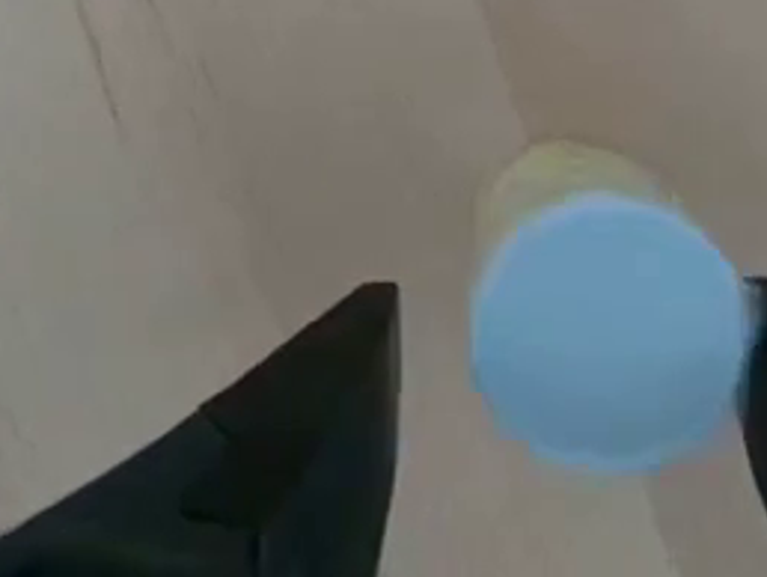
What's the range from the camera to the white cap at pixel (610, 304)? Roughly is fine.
8 centimetres
